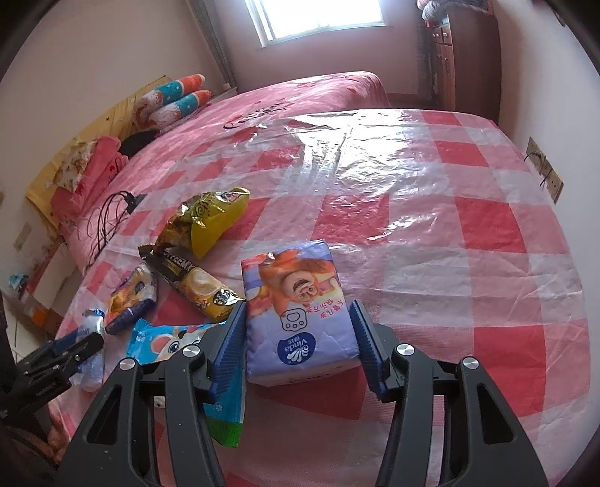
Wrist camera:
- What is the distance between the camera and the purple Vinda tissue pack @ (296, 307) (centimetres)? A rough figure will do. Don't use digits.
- Eleven centimetres
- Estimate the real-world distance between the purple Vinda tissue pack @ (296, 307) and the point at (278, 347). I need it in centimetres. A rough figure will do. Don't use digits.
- Two centimetres
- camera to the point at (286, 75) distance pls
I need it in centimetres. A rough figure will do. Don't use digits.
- Two hundred eleven centimetres
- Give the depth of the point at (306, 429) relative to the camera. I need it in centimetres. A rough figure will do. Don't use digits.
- Nine centimetres
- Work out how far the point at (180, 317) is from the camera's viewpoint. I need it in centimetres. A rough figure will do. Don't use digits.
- Sixteen centimetres
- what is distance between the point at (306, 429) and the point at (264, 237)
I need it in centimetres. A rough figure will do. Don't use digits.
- Fourteen centimetres
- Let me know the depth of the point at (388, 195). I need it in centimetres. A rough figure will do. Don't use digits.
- Eighteen centimetres
